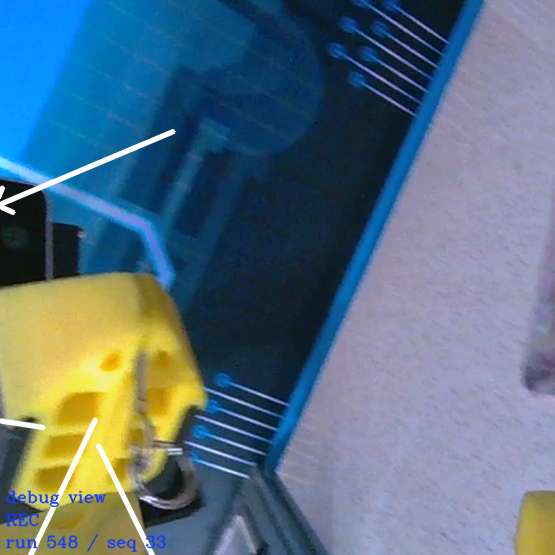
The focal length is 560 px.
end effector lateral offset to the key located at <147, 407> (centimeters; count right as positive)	-5
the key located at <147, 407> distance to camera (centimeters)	14
